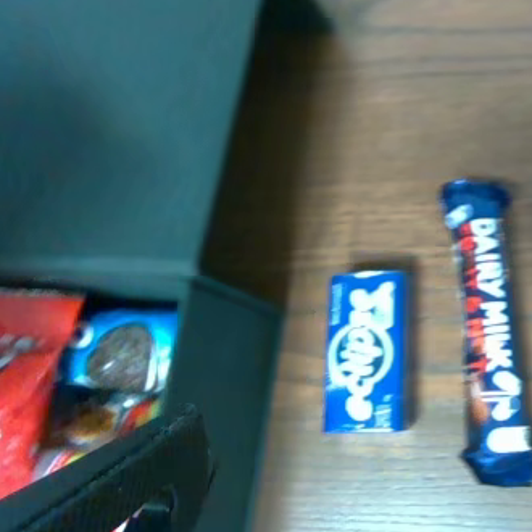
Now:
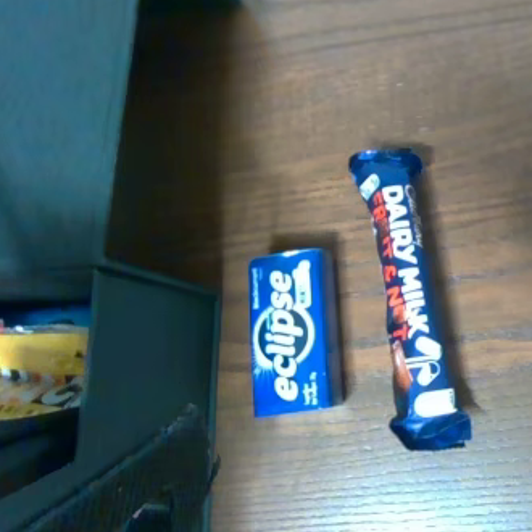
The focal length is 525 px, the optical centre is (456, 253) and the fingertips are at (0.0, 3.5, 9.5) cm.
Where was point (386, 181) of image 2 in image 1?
[478, 213]
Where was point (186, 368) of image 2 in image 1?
[248, 377]
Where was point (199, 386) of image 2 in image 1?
[257, 395]
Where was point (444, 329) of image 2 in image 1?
[521, 365]
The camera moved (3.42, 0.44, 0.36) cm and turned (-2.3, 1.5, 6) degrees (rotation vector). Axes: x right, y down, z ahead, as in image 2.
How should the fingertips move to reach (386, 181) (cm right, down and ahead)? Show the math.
Match in image 1: (478, 213)
Lens distortion: small
Without the rotation = (478, 213) rotated by (2.3, -1.5, -6) degrees = (459, 190)
Shift in x = 459 - 386 = 73 px
Pixels from centre = 459 - 456 = 3 px
Depth = (focal length · move right - pixels from centre · move ahead) / shift = (525 · 3.42 - 3 · 0.36) / 73 = (1795.5 - 1.08) / 73 = 1794.42 / 73 = 24.6 cm
Right of the camera = (x - centre x) · depth / focal length = (386 - 456) · 24.6 / 525 = -3.3 cm
Down from the camera = (y - centre y) · depth / focal length = (181 - 253) · 24.6 / 525 = -3.4 cm
From the fingertips = (right, down, depth) - fingertips = (-3.3, -3.4, 24.6) - (0.0, 3.5, 9.5) = (-3.3, -6.9, 15.1) cm
Between the fingers? no
